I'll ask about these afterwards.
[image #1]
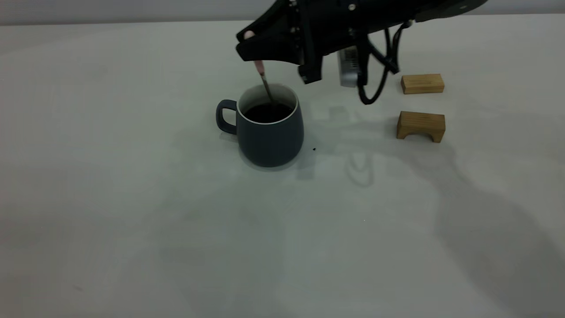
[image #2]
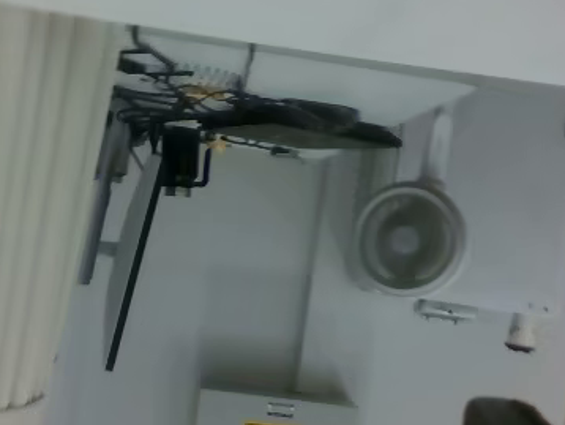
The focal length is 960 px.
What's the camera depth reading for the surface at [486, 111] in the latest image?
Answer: 2.7 meters
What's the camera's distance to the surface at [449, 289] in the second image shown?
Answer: 2.7 meters
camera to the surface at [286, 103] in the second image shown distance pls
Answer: 1.5 meters
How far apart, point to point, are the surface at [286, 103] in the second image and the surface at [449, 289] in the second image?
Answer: 1.3 meters
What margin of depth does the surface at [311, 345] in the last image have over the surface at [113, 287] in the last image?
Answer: 1.3 meters
